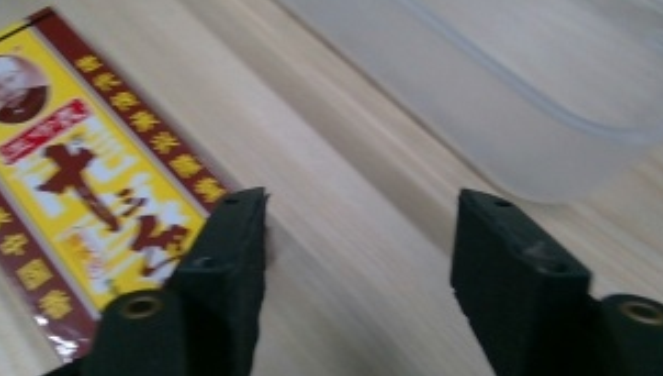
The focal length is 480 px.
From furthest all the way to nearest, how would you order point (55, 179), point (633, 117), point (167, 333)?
point (633, 117), point (55, 179), point (167, 333)

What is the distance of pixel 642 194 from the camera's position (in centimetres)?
16.6

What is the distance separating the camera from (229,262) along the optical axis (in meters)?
0.07

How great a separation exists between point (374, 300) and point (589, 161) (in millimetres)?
70

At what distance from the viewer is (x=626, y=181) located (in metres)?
0.17

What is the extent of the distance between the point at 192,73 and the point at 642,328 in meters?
0.17

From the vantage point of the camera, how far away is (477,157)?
15.4 cm

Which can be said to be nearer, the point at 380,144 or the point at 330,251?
the point at 330,251

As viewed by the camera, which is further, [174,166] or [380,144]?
[380,144]

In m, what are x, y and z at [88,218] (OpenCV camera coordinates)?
(-0.065, 0.008, 0.125)

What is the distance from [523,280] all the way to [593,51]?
0.534 feet

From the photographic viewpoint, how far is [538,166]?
137mm

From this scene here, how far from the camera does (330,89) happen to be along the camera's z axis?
0.18m

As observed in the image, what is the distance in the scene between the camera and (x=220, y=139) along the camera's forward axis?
17.0cm

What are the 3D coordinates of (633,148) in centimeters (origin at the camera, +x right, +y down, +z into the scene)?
(7.2, -0.9, 11.6)

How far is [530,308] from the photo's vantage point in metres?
0.07

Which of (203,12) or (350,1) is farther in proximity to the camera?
(203,12)

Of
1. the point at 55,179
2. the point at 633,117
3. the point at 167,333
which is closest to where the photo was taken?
the point at 167,333

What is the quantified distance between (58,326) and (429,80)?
0.12 meters

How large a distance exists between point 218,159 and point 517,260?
115mm

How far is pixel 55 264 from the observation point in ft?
0.39

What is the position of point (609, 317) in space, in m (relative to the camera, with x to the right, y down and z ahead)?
(0.038, 0.018, 0.066)

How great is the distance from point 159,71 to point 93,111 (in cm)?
4.8
